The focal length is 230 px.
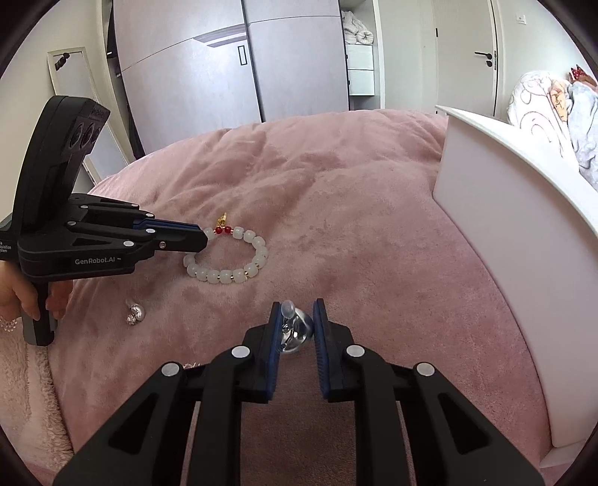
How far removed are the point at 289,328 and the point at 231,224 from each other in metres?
0.12

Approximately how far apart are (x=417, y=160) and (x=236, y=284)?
26.7cm

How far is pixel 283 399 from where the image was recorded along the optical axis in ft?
0.34

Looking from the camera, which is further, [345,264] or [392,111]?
[392,111]

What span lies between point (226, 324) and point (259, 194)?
0.14 m

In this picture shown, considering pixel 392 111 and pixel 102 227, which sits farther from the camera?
pixel 392 111

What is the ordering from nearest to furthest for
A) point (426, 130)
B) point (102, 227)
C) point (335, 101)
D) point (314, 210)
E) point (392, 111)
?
point (102, 227) → point (314, 210) → point (426, 130) → point (392, 111) → point (335, 101)

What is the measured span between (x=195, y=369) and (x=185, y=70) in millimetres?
1623

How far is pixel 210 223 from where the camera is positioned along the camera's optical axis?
0.685 ft

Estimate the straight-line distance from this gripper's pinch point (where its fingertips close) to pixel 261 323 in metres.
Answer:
0.03

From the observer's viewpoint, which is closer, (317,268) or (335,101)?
(317,268)

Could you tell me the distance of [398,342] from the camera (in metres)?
0.12

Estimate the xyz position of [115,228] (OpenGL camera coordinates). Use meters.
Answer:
(-0.121, 0.013, -0.115)

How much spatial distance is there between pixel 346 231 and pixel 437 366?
122 millimetres

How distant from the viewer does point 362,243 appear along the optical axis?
0.562 ft

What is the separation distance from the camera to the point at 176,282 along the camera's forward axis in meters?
0.16

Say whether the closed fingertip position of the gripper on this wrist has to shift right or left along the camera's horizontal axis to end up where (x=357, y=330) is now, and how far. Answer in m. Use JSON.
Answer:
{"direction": "right", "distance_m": 0.033}

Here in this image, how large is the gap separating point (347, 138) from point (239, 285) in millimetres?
260

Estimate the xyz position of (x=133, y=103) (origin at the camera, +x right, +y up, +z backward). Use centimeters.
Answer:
(-113.3, 99.1, -102.4)

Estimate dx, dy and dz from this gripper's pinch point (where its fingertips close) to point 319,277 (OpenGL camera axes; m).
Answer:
(0.013, 0.017, -0.027)

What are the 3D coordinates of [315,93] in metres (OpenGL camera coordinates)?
(0.105, 1.008, -1.249)

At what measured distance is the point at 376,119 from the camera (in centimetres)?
32.8

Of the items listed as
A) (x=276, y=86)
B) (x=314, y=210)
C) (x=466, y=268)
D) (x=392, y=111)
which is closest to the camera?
(x=466, y=268)

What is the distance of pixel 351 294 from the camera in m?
0.14

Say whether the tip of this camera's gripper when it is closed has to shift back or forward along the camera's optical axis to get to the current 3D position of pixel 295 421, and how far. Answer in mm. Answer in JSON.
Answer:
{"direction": "back", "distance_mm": 37}

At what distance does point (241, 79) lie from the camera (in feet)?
3.64

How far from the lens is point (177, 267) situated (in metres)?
0.17
